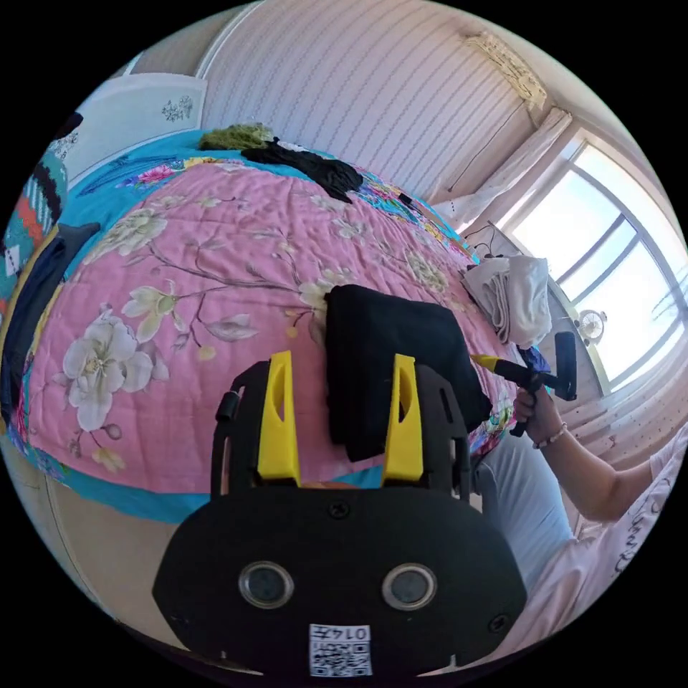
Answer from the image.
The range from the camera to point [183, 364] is 158mm.
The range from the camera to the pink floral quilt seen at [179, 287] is 183mm.
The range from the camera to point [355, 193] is 704mm.
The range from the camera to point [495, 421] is 401mm.
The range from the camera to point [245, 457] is 62mm.
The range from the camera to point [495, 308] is 563mm.
